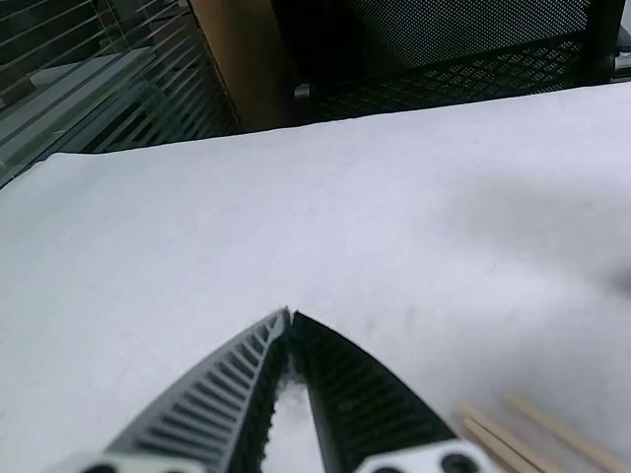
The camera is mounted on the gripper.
Checking the spot at pixel [24, 254] against the spot at pixel [333, 413], the one with less depth is the spot at pixel [333, 413].
Measured point to point, the spot at pixel [428, 123] and the spot at pixel [560, 441] are 31cm apart.
The camera is separated from the spot at pixel [309, 307] by 29cm.
Relative to the camera, the spot at pixel [111, 302] sits at a depth of 34cm.
The z-distance from the camera to the spot at pixel [428, 123] is 43cm.
